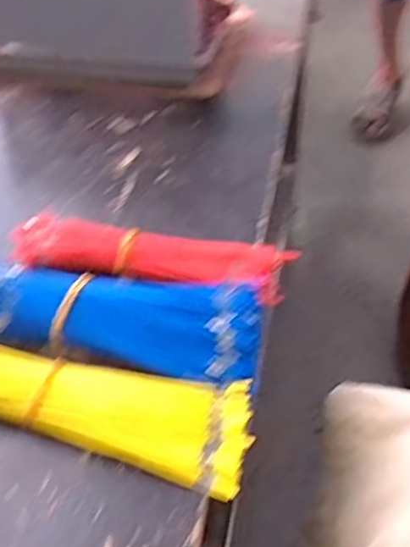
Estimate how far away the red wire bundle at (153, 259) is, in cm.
58.5
